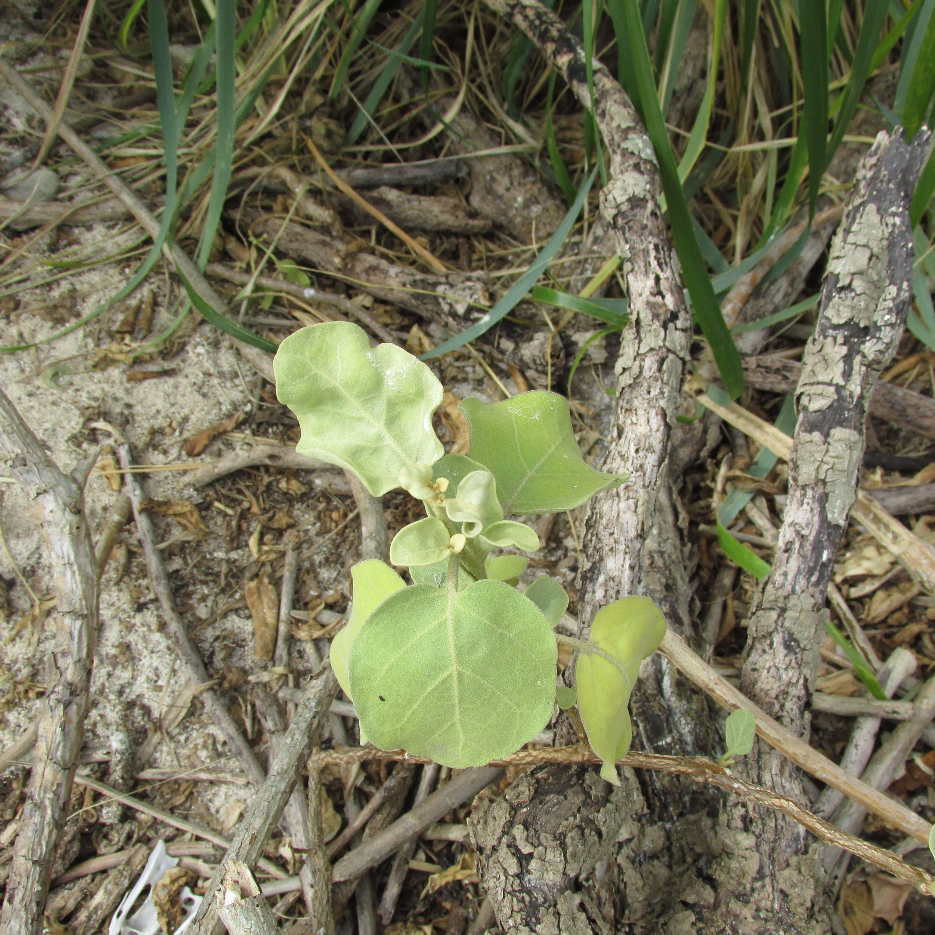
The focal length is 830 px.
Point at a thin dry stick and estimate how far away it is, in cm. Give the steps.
Location: (180, 628)
Endpoints: (118, 446), (255, 786)
Span in pixels = √((255 − 118)² + (786 − 446)²) = 367 px
Actual span ≈ 12.8 cm
Depth = focal length × actual span ÷ span in pixels = 830 × 12.8 ÷ 367 = 28.9 cm
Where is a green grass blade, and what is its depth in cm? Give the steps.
Location: (523, 279)
Endpoints: (426, 359), (596, 170)
Span in pixels = √((596 − 426)² + (359 − 170)²) = 254 px
Actual span ≈ 9.6 cm
Depth = focal length × actual span ÷ span in pixels = 830 × 9.6 ÷ 254 = 31.4 cm
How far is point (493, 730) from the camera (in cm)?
16.4
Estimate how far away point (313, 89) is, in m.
0.375
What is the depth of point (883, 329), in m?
0.240
